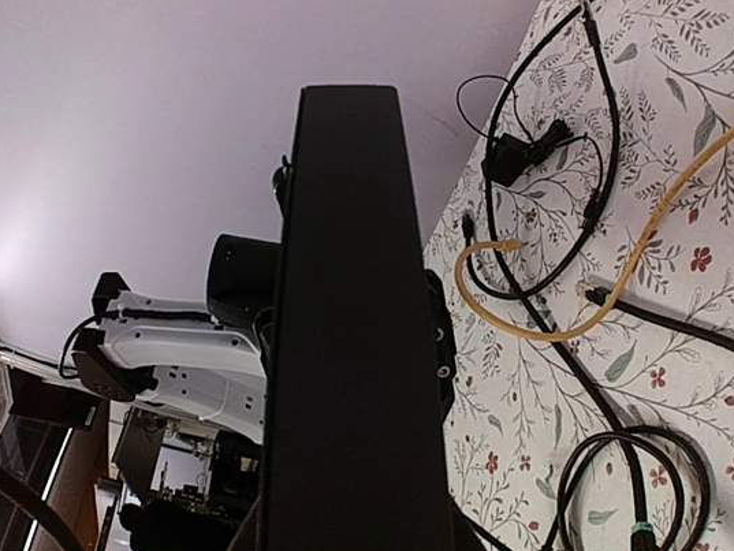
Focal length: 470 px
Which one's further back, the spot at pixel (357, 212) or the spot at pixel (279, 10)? spot at pixel (279, 10)
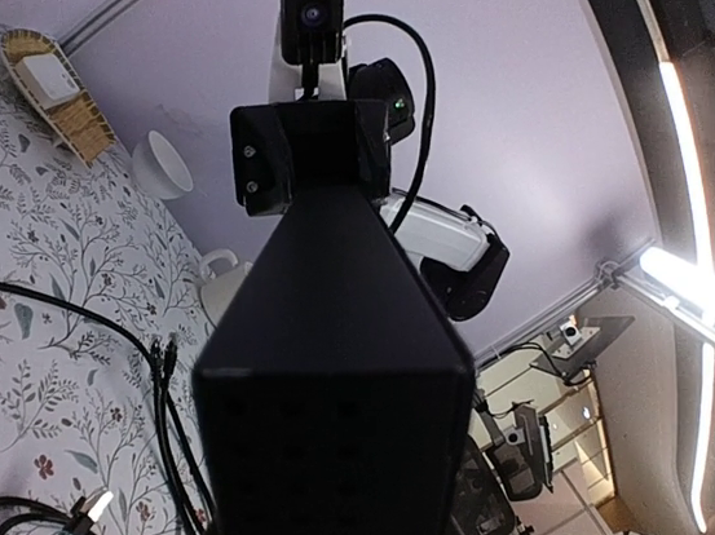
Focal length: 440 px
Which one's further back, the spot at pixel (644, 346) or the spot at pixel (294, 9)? spot at pixel (644, 346)
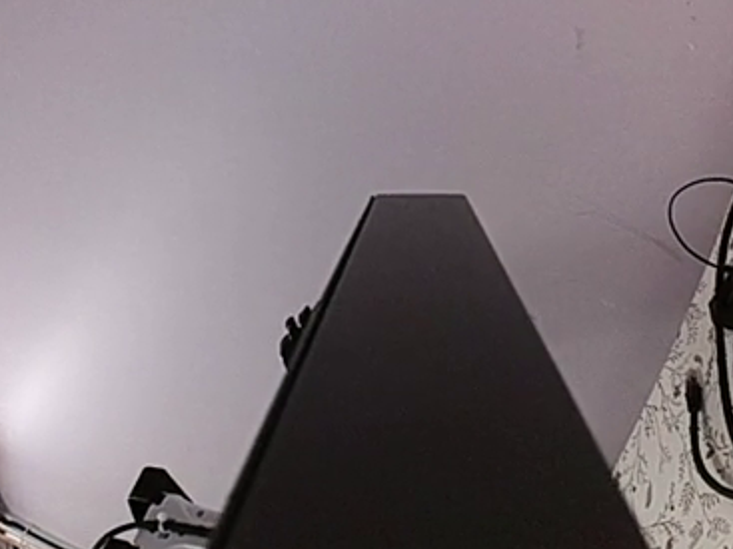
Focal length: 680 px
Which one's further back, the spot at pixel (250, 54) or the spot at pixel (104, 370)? spot at pixel (104, 370)
